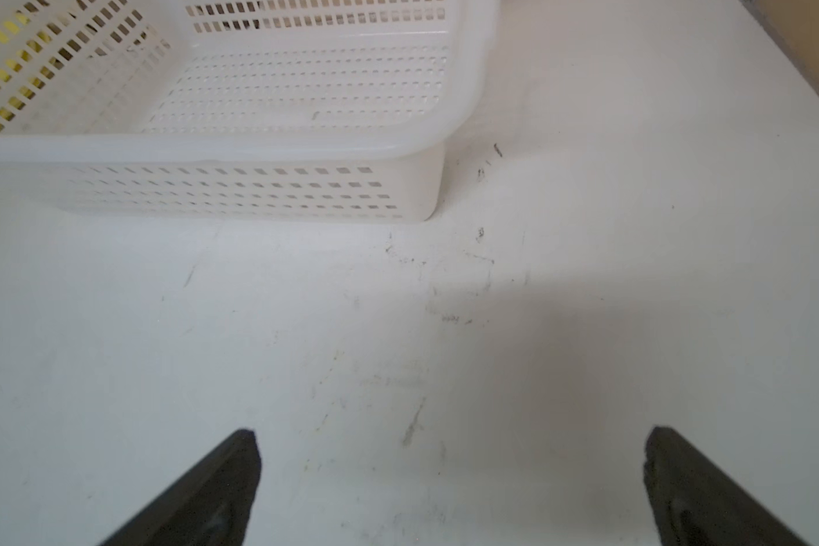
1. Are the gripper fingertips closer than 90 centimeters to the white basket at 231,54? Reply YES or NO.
YES
